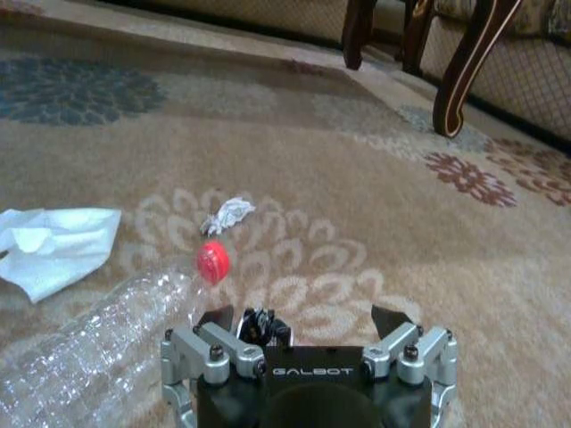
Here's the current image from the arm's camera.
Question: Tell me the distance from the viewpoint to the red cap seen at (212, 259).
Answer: 11 inches, roughly.

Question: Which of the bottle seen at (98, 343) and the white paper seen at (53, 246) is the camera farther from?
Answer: The white paper sits farther back.

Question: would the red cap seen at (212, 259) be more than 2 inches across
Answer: No

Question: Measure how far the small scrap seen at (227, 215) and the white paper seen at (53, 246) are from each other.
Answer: Looks like 7 inches.

